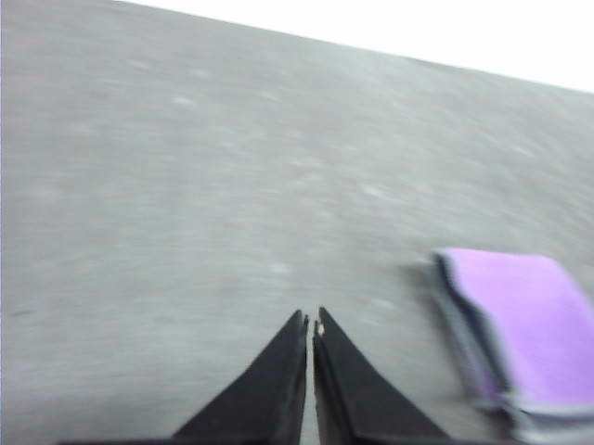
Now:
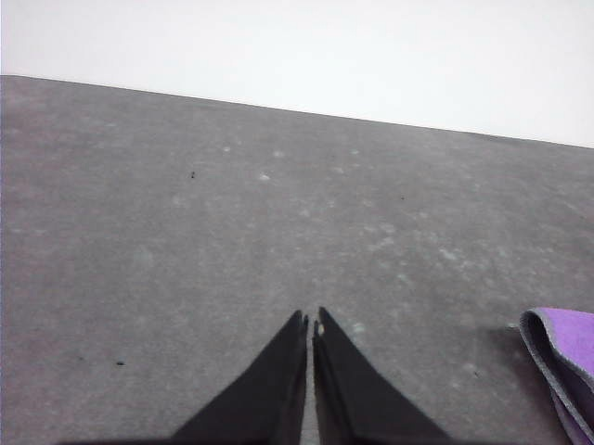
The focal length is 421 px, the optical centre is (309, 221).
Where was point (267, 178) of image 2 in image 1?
[187, 102]
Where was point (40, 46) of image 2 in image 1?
out of view
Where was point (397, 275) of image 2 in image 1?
[321, 213]
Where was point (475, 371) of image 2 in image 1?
[387, 306]
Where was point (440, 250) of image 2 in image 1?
[364, 186]
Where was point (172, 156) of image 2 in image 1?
[72, 71]
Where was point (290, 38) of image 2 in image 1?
out of view
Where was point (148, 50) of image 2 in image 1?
out of view
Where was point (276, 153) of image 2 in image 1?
[196, 72]
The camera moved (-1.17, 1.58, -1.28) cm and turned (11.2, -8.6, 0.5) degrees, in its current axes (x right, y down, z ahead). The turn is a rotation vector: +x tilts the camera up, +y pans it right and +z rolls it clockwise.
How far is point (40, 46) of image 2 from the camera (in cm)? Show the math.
Same point in image 1: out of view, so can't triangulate
Depth ~ 63.7 cm
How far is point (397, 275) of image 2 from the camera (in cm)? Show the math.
Same point in image 1: (321, 213)
Lens distortion: small
With the camera's turn undone = (321, 213) rotated by (-11.2, 8.6, -0.5) degrees = (386, 296)
Disparity in y = 296 - 275 = 21 px
Pixels from centre = 296 - 221 = 75 px
Depth = (focal length * move down - pixels from centre * move ahead) / disparity = (421 * 1.58 - 75 * (-1.28)) / 21 = (665.18 - (-96)) / 21 = 761.18 / 21 = 36.2 cm
